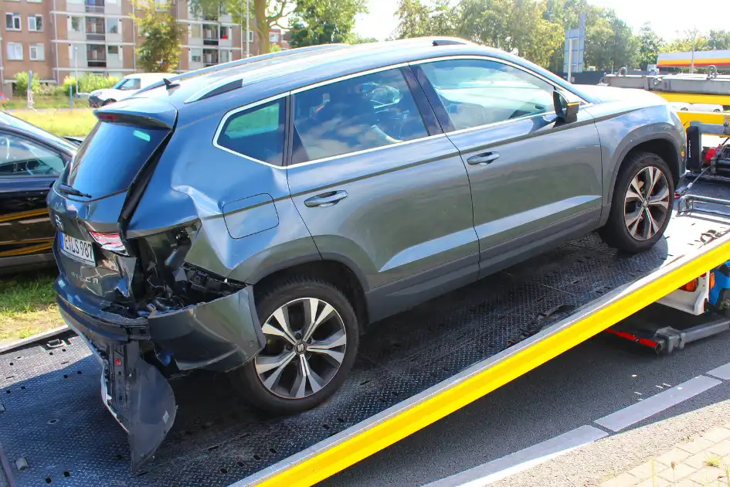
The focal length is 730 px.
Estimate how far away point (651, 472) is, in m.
3.771
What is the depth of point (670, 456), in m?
3.932
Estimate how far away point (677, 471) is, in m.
3.736
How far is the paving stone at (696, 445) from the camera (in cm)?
404.3
